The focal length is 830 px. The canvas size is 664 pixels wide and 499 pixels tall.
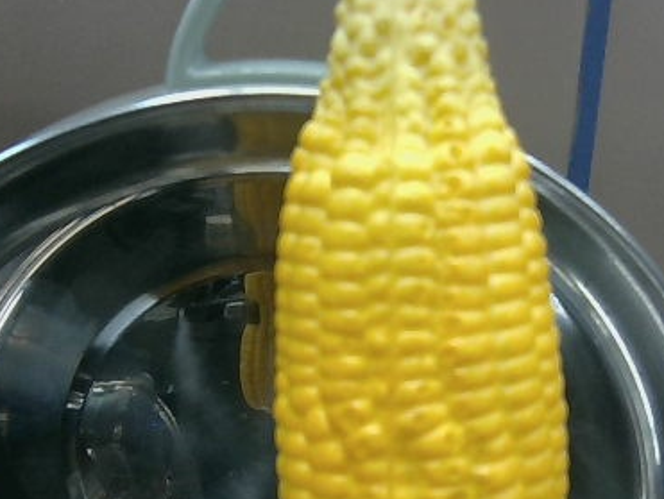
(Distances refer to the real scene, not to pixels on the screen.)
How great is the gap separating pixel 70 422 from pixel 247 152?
140mm

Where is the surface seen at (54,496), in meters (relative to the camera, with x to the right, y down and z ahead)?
(-0.096, 0.086, 0.286)

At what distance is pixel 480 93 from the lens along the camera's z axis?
0.126m

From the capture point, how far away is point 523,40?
324 mm

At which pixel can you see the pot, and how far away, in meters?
[45,456], 0.282 meters

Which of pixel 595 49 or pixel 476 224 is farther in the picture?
pixel 595 49

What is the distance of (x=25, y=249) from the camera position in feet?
0.641

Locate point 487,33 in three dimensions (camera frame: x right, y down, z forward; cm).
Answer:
(6.0, -8.3, 32.2)

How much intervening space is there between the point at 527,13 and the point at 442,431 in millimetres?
242

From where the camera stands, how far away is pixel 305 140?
129 mm

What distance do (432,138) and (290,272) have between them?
30mm

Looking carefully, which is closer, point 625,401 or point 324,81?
point 324,81

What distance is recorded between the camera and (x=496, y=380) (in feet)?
0.401

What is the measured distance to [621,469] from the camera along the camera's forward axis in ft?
0.752

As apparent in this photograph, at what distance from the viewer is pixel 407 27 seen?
0.410 feet

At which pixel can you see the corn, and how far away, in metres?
(419, 367), 0.120 metres

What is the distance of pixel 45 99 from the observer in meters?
0.304

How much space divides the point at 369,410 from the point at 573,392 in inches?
5.05
